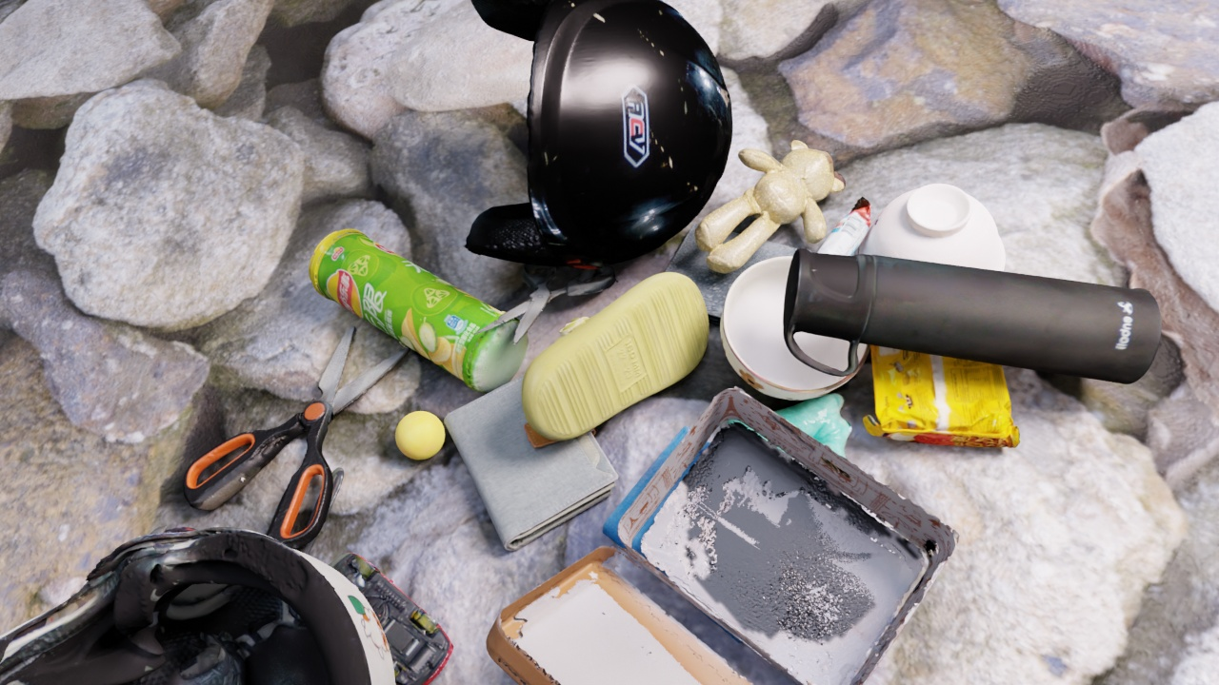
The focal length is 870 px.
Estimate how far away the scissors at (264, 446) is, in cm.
75.5
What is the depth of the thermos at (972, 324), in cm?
62.3
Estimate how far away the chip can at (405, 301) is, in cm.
77.9
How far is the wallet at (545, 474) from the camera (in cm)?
70.0
